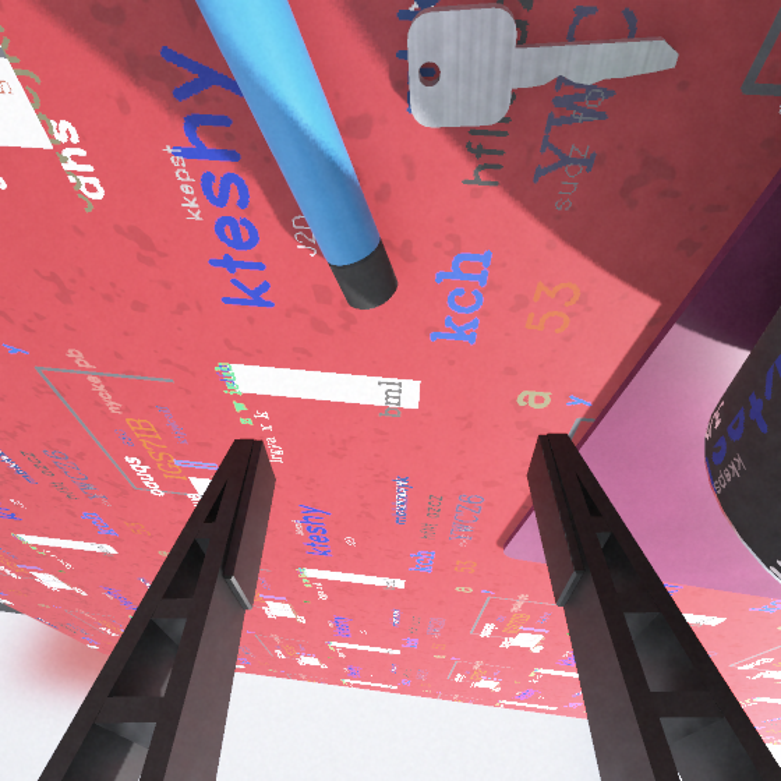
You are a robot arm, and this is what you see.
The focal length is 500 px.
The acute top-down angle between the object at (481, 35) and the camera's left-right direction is 5°.
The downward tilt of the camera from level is 39°.
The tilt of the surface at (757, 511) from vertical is 16°.
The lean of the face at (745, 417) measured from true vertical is 4°.
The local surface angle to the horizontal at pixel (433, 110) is 0°.
